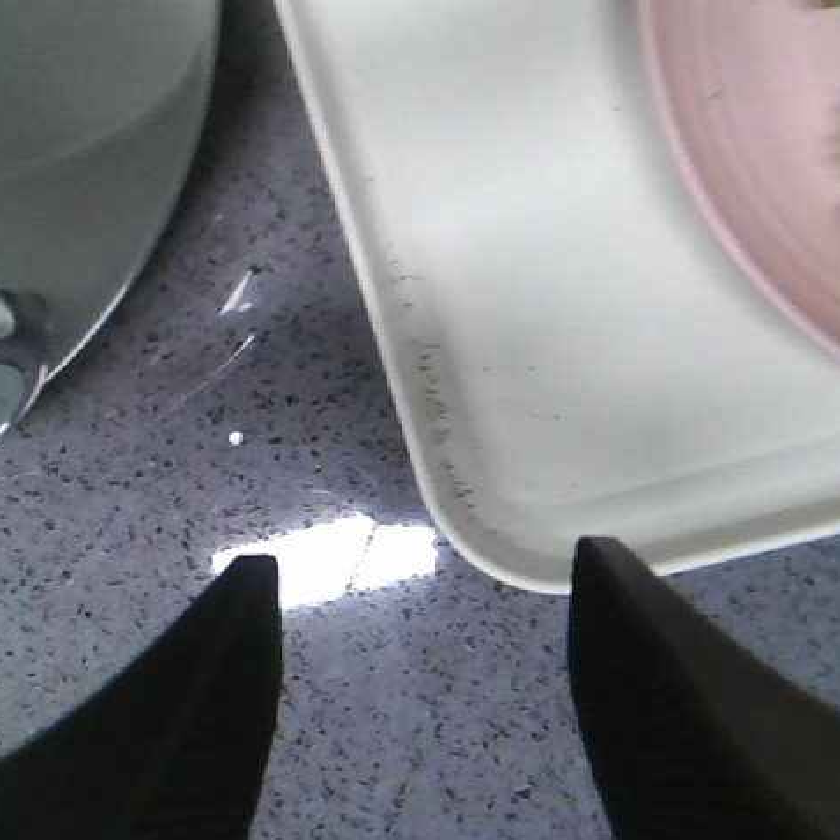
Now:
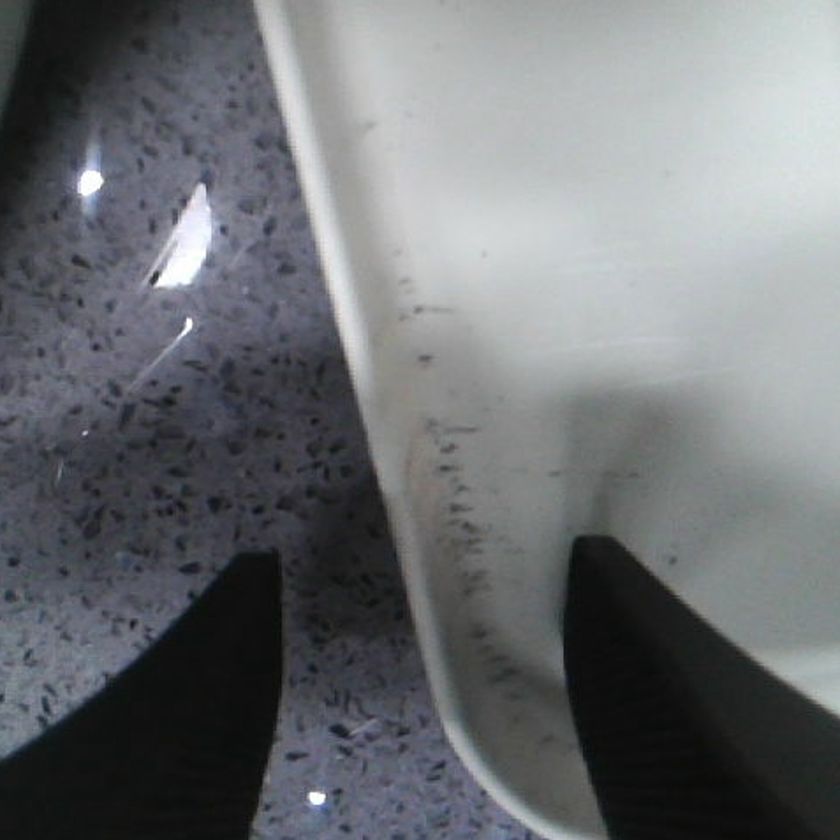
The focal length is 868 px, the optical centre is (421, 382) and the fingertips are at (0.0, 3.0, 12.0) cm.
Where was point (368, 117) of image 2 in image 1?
[370, 174]
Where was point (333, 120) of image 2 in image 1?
[351, 172]
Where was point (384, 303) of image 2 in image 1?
[385, 271]
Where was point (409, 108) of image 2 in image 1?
[393, 168]
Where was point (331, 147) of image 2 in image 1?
[351, 186]
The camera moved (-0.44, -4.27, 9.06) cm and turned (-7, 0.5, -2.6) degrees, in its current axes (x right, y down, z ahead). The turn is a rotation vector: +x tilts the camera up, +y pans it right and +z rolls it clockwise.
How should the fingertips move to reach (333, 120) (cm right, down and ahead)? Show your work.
Same point in image 1: (351, 172)
Lens distortion: small
With the camera's turn undone = (351, 172) rotated by (7, -0.5, 2.6) degrees = (353, 52)
Disparity in y = 52 - 120 = -68 px
Pixels from centre = 52 - 382 = -330 px
Depth = (focal length × move down - pixels from centre × move ahead) / disparity = (868 × (-4.27) - (-330) × 9.06) / (-68) = (-3706.36 - (-2989.8)) / (-68) = -716.56 / (-68) = 10.5 cm
Right of the camera = (x - centre x) × depth / focal length = (333 - 421) × 10.5 / 868 = -1.1 cm
Down from the camera = (y - centre y) × depth / focal length = (120 - 382) × 10.5 / 868 = -3.2 cm
From the fingertips = (right, down, depth) - fingertips = (-1.1, -3.2, 10.5) - (0.0, 3.0, 12.0) = (-1.1, -6.2, -1.5) cm
Between the fingers? no
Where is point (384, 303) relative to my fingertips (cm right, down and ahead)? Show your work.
Same point in image 1: (385, 271)
Lens distortion: small
With the camera's turn undone = (385, 271) rotated by (7, -0.5, 2.6) degrees = (384, 159)
Disparity in y = 159 - 303 = -144 px
Pixels from centre = 159 - 382 = -223 px
Depth = (focal length × move down - pixels from centre × move ahead) / disparity = (868 × (-4.27) - (-223) × 9.06) / (-144) = (-3706.36 - (-2020.38)) / (-144) = -1685.98 / (-144) = 11.7 cm
Right of the camera = (x - centre x) × depth / focal length = (384 - 421) × 11.7 / 868 = -0.5 cm
Down from the camera = (y - centre y) × depth / focal length = (303 - 382) × 11.7 / 868 = -1.1 cm
From the fingertips = (right, down, depth) - fingertips = (-0.5, -1.1, 11.7) - (0.0, 3.0, 12.0) = (-0.5, -4.1, -0.3) cm
Between the fingers? no
